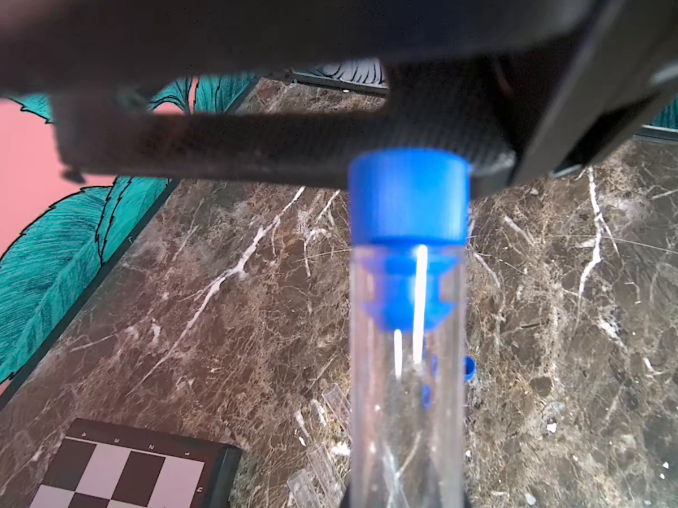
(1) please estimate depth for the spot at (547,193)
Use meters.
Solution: 0.382 m
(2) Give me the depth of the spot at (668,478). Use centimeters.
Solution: 23.6 cm
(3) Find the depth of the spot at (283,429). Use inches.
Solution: 13.0 in
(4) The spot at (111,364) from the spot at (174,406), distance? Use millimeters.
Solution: 88 mm
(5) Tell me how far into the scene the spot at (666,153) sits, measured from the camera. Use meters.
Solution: 0.368 m
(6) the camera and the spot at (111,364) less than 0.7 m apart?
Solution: yes
